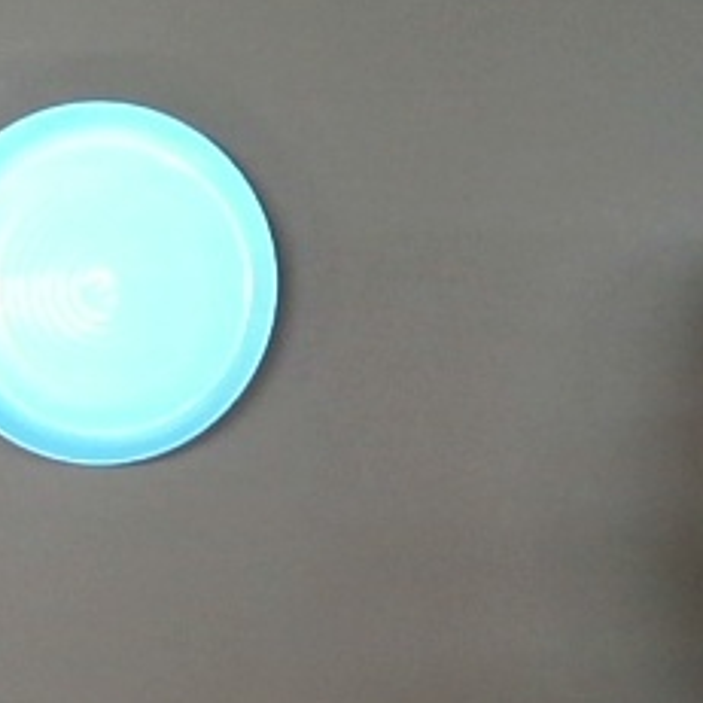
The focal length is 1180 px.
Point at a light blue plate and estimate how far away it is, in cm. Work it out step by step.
Pixel: (101, 275)
Endpoints: (98, 104), (98, 464)
Size in pixels = 464 − 104 = 360 px
Actual size ≈ 18.5 cm
Distance = focal length × actual size / size in pixels = 1180 × 18.5 / 360 = 60.6 cm
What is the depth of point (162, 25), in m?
0.61
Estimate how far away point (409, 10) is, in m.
0.61
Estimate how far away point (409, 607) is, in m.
0.64
